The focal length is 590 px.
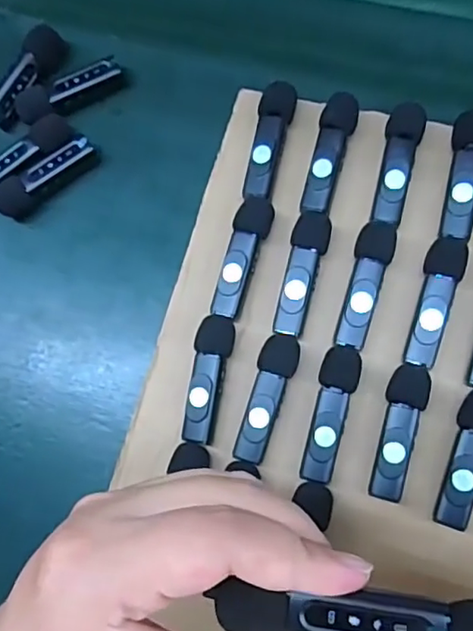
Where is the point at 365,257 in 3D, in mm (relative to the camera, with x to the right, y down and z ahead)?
(65, -29, 298)

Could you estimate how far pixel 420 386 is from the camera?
0.921 feet

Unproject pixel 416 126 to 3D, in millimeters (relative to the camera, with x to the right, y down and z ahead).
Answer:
(92, -96, 307)

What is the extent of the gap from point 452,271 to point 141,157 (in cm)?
18.4

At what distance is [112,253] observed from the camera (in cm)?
33.9

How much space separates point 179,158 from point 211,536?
0.787ft

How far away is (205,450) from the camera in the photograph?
291mm

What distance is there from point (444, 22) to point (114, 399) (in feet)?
0.926

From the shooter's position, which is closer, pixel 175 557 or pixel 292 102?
pixel 175 557

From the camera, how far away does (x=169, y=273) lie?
0.325 meters

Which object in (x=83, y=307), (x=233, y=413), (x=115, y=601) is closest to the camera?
(x=115, y=601)

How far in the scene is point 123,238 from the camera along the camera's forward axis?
1.112 feet

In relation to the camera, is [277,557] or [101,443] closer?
[277,557]

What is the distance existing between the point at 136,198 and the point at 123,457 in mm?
147

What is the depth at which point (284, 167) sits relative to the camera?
325 millimetres

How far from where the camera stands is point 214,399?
29.2cm

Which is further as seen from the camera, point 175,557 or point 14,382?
point 14,382

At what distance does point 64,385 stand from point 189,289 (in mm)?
87

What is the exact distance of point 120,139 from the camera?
1.145 ft

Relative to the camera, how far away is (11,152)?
0.337m

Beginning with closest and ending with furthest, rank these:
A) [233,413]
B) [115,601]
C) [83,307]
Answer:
1. [115,601]
2. [233,413]
3. [83,307]

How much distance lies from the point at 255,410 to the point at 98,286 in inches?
4.68

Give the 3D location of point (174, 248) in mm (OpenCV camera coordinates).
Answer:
(-34, -37, 328)
